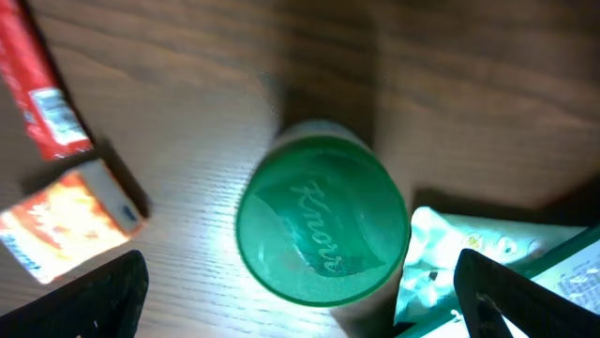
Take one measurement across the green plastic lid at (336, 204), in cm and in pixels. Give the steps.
Physical size ≈ 6.6 cm
Endpoints: (267, 288), (375, 158)
Size in the image = √((375 − 267)² + (288 − 158)²) = 169 px
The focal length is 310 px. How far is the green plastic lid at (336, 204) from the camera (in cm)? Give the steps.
Distance from the camera = focal length × physical size / size in the image = 310 × 6.6 / 169 = 12.1 cm
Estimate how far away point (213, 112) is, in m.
0.19
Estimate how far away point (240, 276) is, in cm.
21.7
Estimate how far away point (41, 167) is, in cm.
20.2
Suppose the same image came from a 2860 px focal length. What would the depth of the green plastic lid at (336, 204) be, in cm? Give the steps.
Distance from the camera = focal length × physical size / size in the image = 2860 × 6.6 / 169 = 111.7 cm
